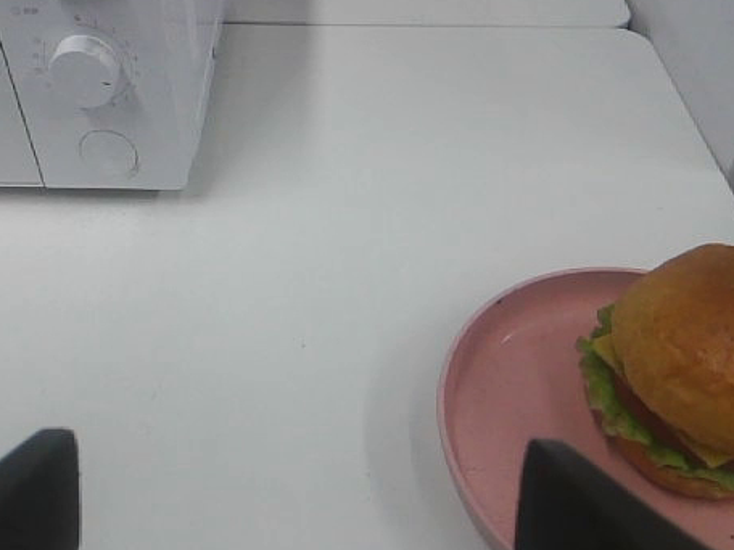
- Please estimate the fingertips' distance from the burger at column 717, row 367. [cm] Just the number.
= 26.4
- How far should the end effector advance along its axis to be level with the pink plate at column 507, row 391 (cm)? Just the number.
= 26.0
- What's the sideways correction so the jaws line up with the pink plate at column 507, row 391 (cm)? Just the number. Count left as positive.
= -10.8
